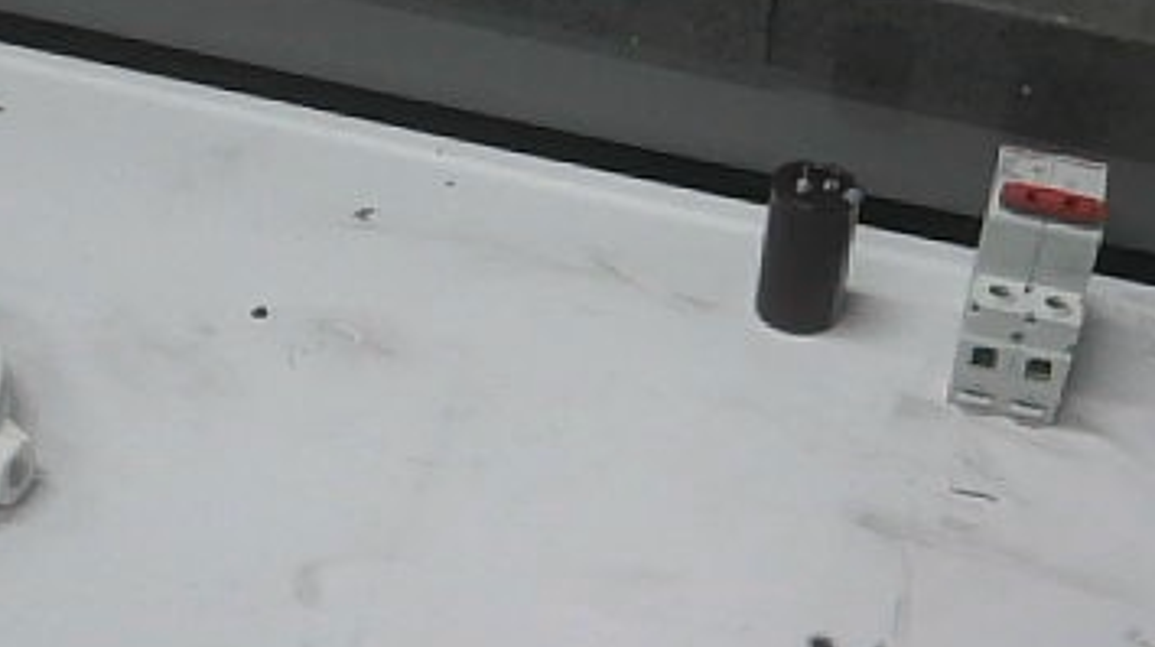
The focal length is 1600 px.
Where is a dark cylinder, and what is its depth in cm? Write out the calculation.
Pixel: (815, 199)
Edges: (794, 333), (820, 162)
Apparent span = √((820 - 794)² + (333 - 162)²) = 173 px
Real span ≈ 5.8 cm
Depth = focal length × real span / apparent span = 1600 × 5.8 / 173 = 53.6 cm
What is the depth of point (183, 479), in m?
0.452
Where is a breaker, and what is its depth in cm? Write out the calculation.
Pixel: (1046, 209)
Edges: (1003, 410), (1057, 159)
Apparent span = √((1057 - 1003)² + (410 - 159)²) = 257 px
Real span ≈ 8.2 cm
Depth = focal length × real span / apparent span = 1600 × 8.2 / 257 = 51.1 cm
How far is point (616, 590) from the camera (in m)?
0.438
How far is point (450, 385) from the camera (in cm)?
49.8
